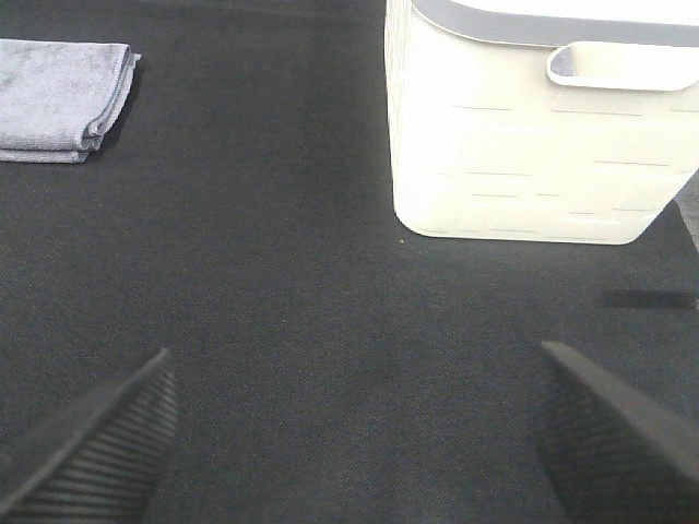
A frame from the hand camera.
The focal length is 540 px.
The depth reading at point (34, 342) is 0.382 m.
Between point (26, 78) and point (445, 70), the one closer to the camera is point (445, 70).
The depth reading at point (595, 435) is 0.090 m.
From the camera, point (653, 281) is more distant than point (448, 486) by 0.110 m.
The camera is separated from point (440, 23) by 0.308 m.
